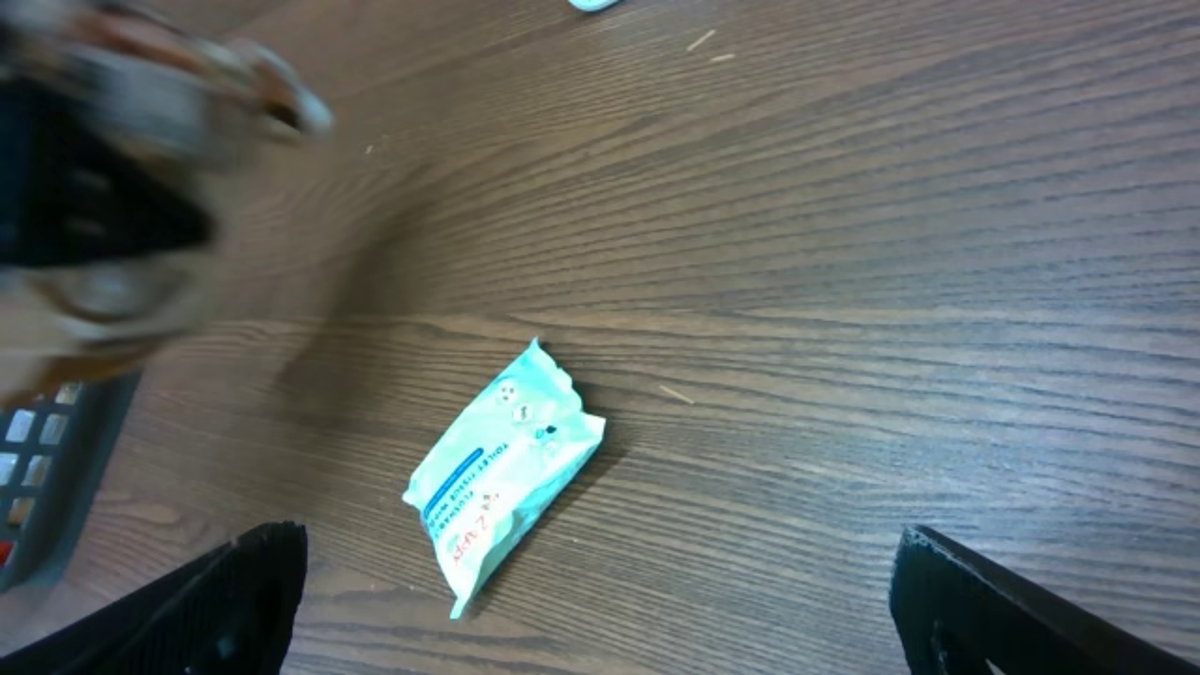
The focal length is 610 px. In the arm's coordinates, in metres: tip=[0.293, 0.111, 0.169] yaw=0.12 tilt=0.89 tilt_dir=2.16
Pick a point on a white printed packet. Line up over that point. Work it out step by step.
White printed packet: at (514, 449)
Spot straight below the gripper: (814, 552)
Offset right in the image ~ -0.132 m
Offset up in the image ~ 0.047 m
Image right, in the arm's axes = (cos(yaw), sin(yaw)) = (cos(0.12), sin(0.12)) = (0.993, 0.120)
Image up, in the arm's axes = (-sin(yaw), cos(yaw)) = (-0.120, 0.993)
Move = offset right * image right + offset up * image up = -0.132 * (0.993, 0.120) + 0.047 * (-0.120, 0.993) = (-0.137, 0.031) m
Target = tip + move = (0.293, 0.111) + (-0.137, 0.031) = (0.156, 0.142) m
Distance to move = sqrt((-0.137)**2 + 0.031**2) = 0.140 m
Lined up before the move (within 0.02 m)? 0.140 >= 0.02, so no
